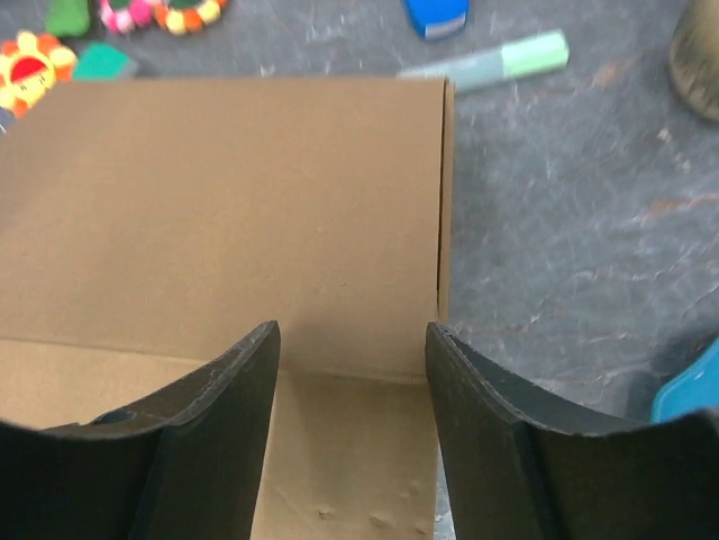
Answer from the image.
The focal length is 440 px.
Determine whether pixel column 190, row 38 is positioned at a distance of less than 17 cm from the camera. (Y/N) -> N
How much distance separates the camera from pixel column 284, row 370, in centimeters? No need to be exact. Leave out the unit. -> 16
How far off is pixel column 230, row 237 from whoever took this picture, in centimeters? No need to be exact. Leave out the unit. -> 19
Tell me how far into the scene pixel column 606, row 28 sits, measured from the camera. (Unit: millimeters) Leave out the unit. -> 304
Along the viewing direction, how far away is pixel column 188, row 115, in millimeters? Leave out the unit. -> 241
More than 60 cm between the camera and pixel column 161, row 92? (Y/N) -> N
